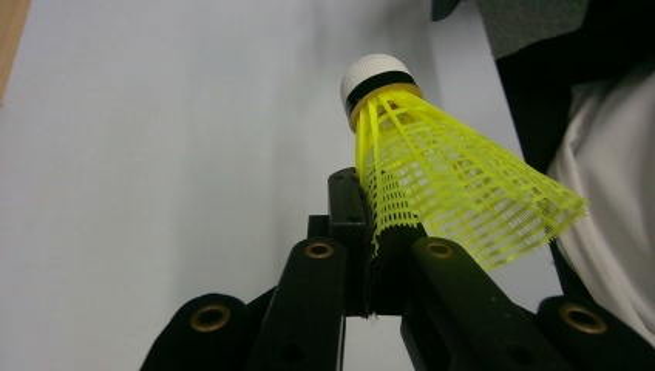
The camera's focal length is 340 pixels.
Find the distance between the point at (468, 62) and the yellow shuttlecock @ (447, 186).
29.7 cm.
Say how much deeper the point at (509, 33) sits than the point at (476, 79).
76.8 cm.
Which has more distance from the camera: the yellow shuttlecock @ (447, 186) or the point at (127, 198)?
The point at (127, 198).
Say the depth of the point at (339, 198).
9.1 cm.
